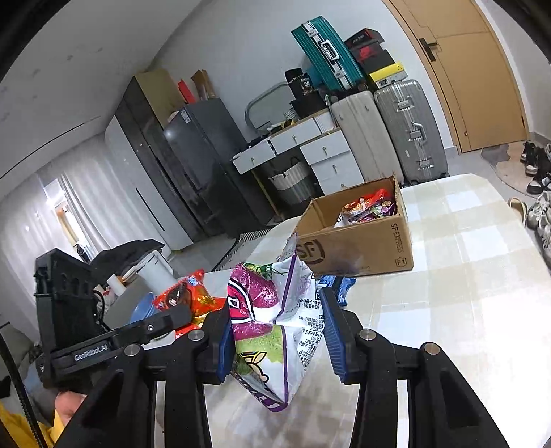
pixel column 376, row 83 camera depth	1.2 m
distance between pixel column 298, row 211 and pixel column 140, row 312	1.6 m
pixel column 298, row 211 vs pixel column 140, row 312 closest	Pixel column 140, row 312
